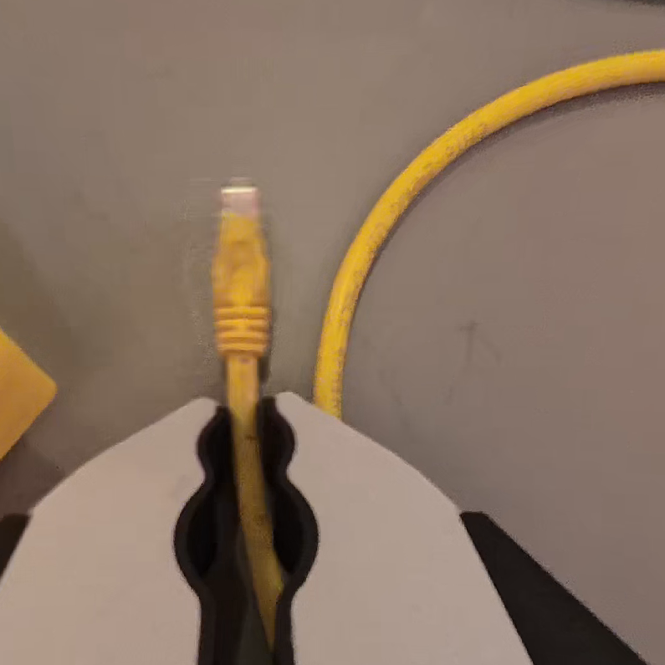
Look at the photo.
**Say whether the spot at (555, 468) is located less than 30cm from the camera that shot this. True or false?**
True

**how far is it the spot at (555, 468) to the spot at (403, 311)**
4.6cm

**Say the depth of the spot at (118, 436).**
14.1cm

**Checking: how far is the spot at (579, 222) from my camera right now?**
16.1cm

